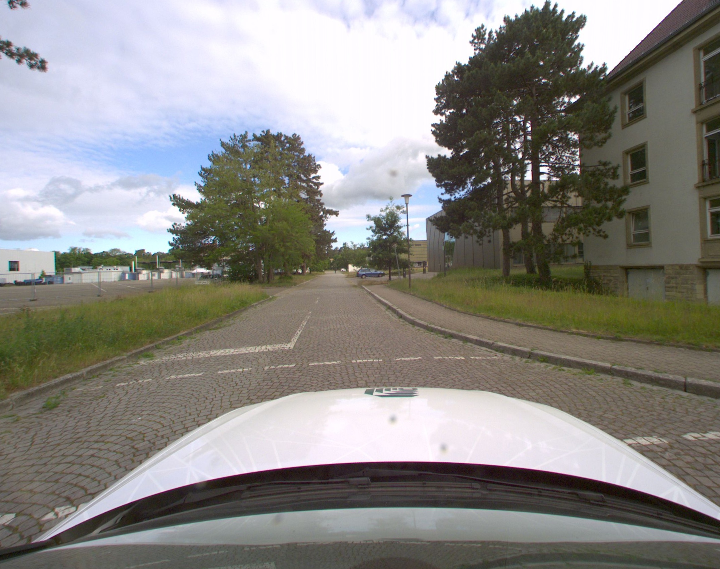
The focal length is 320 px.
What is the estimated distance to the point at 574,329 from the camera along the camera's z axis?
6589 mm

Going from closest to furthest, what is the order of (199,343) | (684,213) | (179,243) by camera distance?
(199,343)
(684,213)
(179,243)

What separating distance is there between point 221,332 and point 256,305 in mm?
7315

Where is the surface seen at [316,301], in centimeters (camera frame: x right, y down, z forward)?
(-208, 79, 1632)

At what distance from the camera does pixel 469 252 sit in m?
40.7

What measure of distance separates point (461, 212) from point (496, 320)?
11364 mm

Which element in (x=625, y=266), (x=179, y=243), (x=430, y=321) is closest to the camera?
(x=430, y=321)

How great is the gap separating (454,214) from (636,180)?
1036cm

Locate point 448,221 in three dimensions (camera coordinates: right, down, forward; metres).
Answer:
(5.57, -3.87, 19.66)

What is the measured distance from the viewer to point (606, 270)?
19.4 metres

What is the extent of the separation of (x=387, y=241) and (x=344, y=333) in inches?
858

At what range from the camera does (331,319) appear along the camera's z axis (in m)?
10.3

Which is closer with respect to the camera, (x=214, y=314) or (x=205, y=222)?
(x=214, y=314)

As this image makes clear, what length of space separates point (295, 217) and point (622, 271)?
26.2 m

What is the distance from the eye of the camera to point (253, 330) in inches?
357

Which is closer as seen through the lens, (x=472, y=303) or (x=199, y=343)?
(x=199, y=343)

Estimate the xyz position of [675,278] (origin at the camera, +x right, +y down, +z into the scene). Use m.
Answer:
(16.03, -0.30, 15.21)

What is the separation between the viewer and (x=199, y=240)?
37112 millimetres

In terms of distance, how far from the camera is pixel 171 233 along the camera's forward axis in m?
36.5

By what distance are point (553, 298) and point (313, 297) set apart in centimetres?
1278

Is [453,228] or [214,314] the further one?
[453,228]

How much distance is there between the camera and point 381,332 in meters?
7.97

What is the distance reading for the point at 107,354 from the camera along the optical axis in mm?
6532
